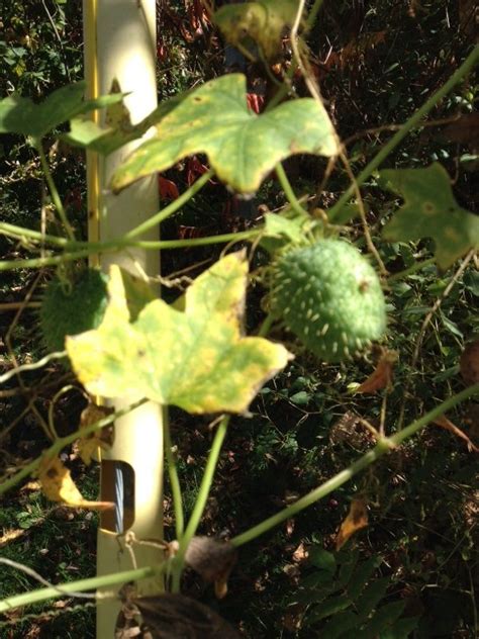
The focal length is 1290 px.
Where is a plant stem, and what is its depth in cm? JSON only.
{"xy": [200, 501], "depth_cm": 47.8}
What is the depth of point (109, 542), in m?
0.541
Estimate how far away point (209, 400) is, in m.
0.453
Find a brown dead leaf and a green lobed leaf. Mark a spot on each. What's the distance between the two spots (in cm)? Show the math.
Brown dead leaf: at (64, 486), depth ≈ 51.7 cm
Green lobed leaf: at (230, 137), depth ≈ 44.7 cm
Offset in the image plane ≈ 14.7 cm
Depth offset = 51.7 - 44.7 = 7.0 cm
Distance = √(offset in the image plane² + depth offset²) = √(14.7² + 7.0²) = 16.3 cm
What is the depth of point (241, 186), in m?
0.428
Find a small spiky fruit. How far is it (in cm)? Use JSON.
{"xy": [328, 298], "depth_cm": 47.1}
